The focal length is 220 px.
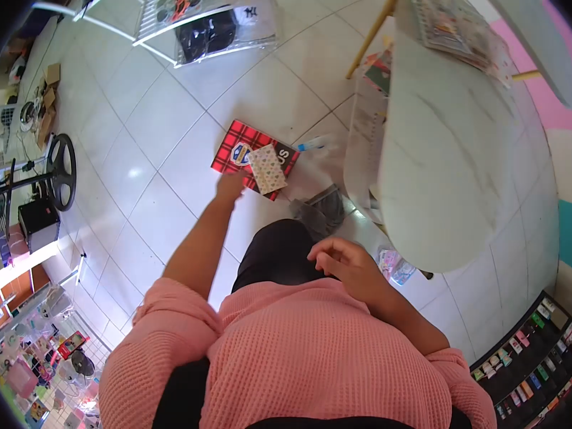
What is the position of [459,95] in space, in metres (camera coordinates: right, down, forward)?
(0.275, -0.196, 0.231)

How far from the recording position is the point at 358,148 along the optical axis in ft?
1.820

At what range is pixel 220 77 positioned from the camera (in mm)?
626

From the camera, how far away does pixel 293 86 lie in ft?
2.075

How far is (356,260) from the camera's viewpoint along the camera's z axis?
0.305 metres

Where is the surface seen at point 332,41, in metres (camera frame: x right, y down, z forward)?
(0.158, -0.623, 0.593)

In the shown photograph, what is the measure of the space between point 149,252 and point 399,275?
3.450 ft

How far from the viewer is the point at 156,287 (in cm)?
30.4

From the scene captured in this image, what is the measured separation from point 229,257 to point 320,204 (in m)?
0.385

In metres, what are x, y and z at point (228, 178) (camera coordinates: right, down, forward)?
(-0.136, -0.087, 0.507)

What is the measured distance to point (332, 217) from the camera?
736 mm

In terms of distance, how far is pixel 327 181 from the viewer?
0.702 m

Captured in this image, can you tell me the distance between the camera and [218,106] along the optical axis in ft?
2.177

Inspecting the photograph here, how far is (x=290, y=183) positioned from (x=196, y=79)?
51.5 cm

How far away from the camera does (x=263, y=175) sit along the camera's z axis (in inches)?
26.35
